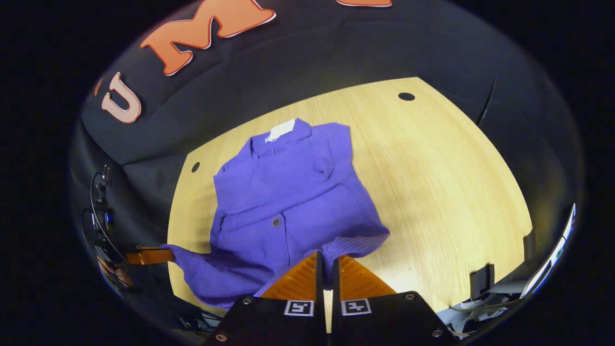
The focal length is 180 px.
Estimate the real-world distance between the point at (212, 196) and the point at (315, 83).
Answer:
53.3cm
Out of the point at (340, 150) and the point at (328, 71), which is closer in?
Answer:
The point at (340, 150)
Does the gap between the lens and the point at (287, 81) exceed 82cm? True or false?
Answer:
False
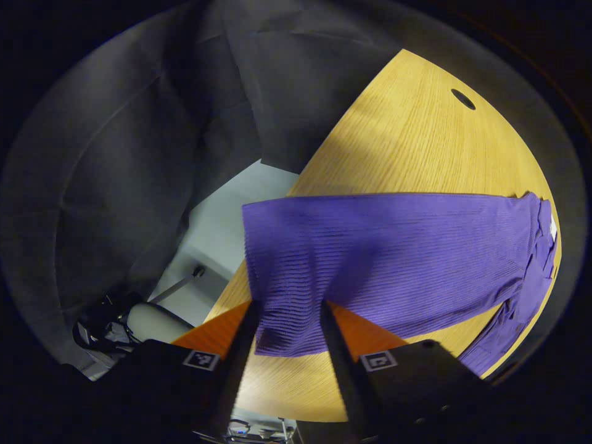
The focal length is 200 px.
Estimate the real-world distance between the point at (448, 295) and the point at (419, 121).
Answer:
22.3cm
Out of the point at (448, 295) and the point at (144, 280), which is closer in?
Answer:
The point at (448, 295)
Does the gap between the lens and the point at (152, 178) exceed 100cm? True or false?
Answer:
False
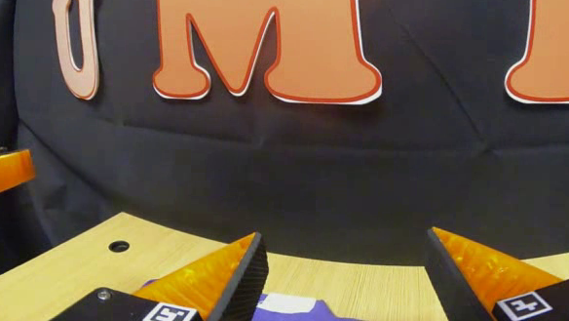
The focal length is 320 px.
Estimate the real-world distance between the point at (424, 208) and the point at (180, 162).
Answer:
42.9cm
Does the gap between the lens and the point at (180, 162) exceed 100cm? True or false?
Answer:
False
